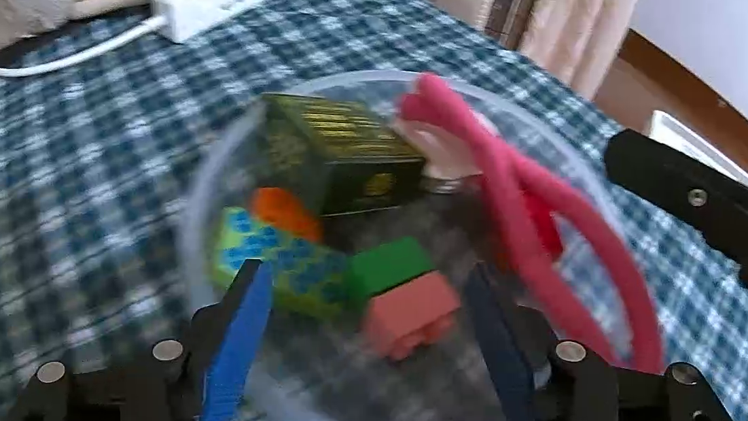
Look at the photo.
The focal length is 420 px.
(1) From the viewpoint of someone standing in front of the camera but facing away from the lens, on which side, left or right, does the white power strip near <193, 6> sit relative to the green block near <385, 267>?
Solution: left
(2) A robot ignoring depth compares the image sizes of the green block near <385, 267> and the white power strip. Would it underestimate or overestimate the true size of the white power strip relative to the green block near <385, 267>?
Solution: underestimate
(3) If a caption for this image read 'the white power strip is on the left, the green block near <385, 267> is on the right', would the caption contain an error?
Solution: no
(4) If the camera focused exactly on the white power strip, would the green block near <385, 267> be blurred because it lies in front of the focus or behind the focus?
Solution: in front of the focus
